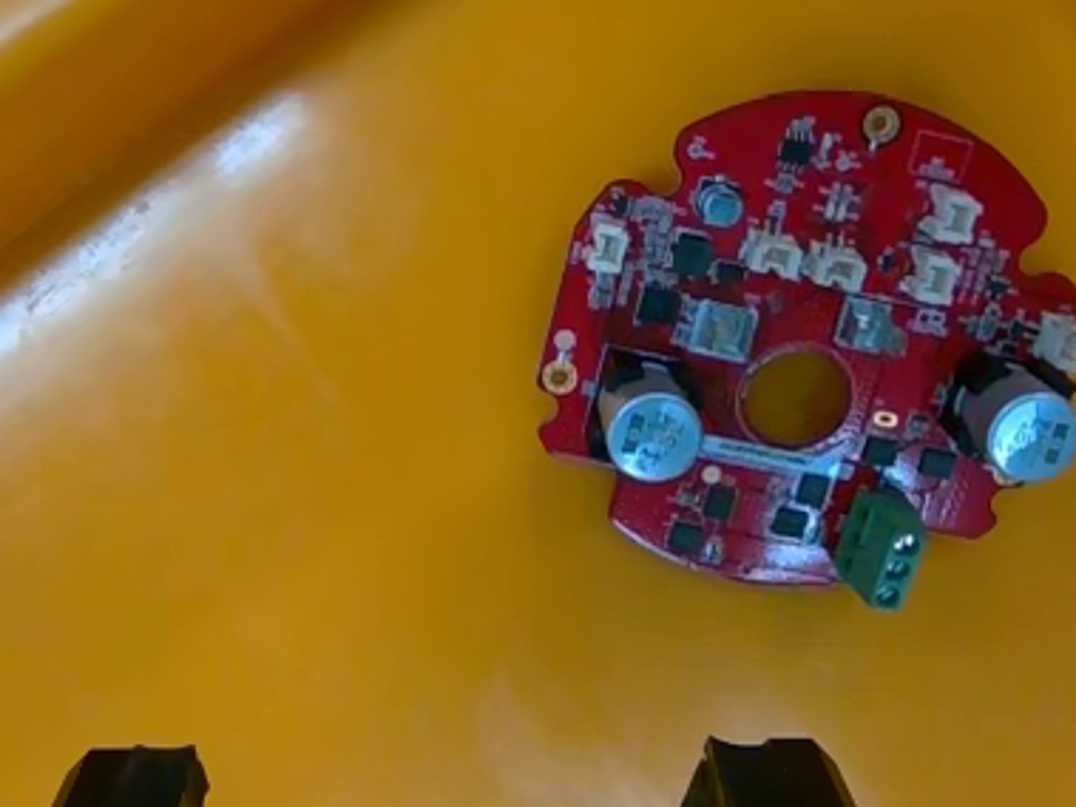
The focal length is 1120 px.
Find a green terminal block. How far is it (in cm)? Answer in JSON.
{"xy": [878, 546], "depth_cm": 19.0}
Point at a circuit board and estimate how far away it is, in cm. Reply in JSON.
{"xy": [898, 251], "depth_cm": 18.9}
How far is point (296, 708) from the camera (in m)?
0.209
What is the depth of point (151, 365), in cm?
20.0
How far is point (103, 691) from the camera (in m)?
0.207
